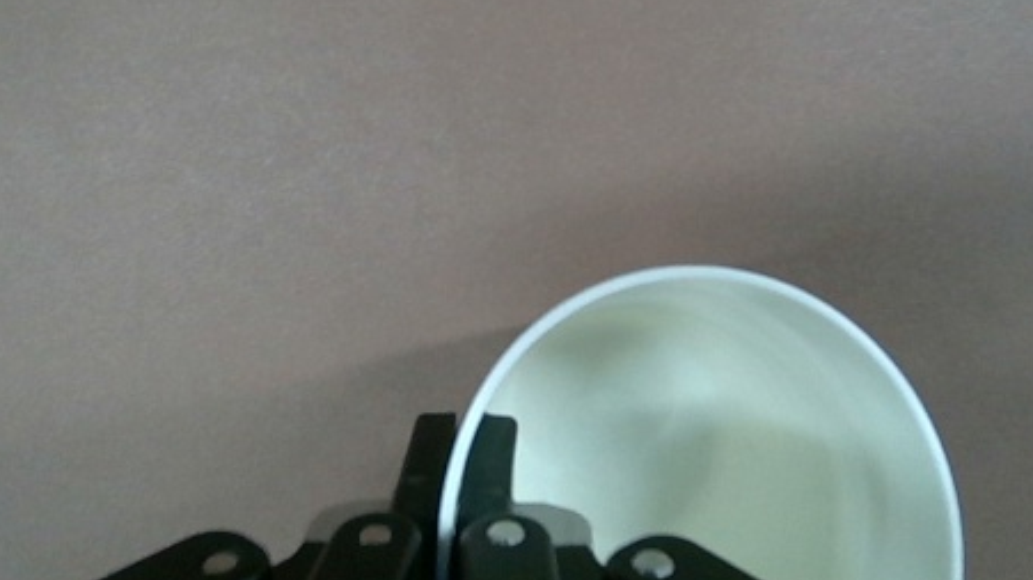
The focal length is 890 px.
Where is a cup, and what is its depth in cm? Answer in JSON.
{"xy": [706, 406], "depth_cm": 20.1}
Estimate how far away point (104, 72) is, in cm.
21.2
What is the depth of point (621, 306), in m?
0.194
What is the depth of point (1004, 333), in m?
0.204
